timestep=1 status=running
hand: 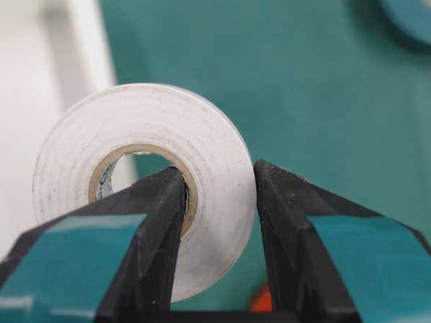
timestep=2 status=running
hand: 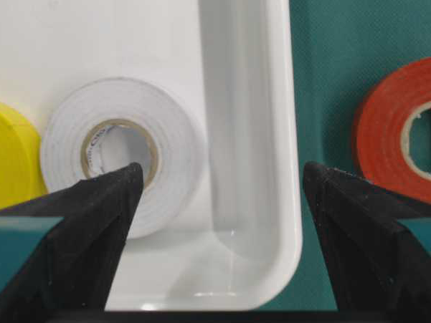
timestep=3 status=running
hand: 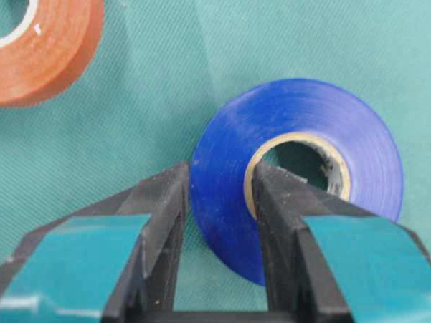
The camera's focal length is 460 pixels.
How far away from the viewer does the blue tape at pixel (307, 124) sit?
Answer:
roughly 6.1 inches
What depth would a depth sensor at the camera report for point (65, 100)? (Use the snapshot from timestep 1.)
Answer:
roughly 9.7 inches
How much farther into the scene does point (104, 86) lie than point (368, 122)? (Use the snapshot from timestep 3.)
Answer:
roughly 1.0 inches
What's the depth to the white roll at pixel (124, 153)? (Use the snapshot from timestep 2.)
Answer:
roughly 9.1 inches
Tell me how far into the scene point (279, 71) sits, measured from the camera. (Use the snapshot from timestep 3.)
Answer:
roughly 7.2 inches
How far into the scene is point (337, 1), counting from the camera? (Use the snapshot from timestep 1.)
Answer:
roughly 9.4 inches
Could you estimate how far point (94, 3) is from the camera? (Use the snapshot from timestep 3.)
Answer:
roughly 6.4 inches
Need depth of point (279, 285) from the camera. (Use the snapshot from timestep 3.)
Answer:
roughly 4.5 inches
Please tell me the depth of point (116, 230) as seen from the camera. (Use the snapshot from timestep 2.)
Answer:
roughly 5.6 inches
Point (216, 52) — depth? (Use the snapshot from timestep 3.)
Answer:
roughly 7.1 inches
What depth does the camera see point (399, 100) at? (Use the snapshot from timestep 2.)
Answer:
roughly 8.0 inches
